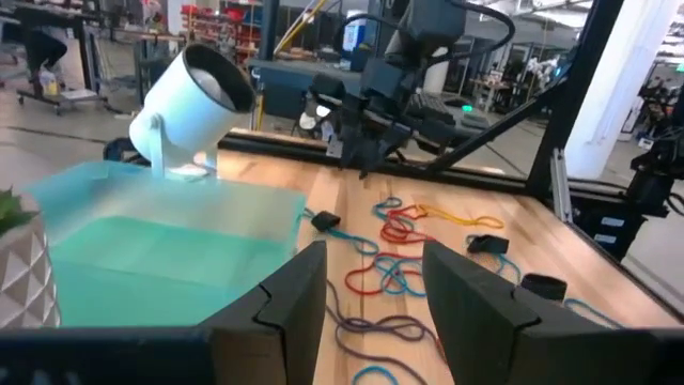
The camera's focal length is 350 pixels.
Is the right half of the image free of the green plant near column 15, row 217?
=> yes
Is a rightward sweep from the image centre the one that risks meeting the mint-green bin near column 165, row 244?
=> no
